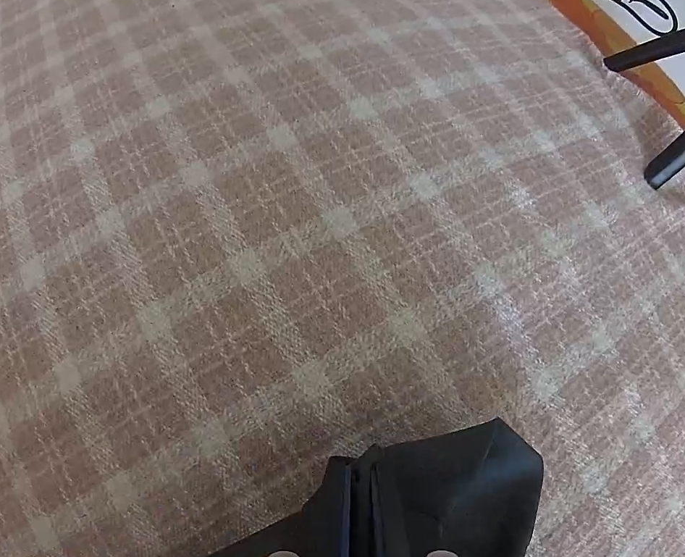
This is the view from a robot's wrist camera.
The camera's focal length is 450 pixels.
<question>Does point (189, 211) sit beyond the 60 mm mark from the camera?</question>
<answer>yes</answer>
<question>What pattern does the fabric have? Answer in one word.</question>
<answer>Plaid</answer>
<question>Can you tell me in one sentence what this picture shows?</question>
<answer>A close view of a pinkish-brown and cream checked cloth, with a black gripper-like part at the bottom and dark prongs near an orange and white item in the top right corner.</answer>
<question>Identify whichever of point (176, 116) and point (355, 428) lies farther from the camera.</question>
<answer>point (176, 116)</answer>
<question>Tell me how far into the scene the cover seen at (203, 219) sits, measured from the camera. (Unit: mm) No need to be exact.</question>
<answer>about 137 mm</answer>
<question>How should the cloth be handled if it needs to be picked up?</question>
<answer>Pinch a fold or an edge gently and lift it slowly so it doesn't snag.</answer>
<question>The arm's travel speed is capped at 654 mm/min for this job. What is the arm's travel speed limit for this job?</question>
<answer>The travel speed limit is 654 mm/min.</answer>
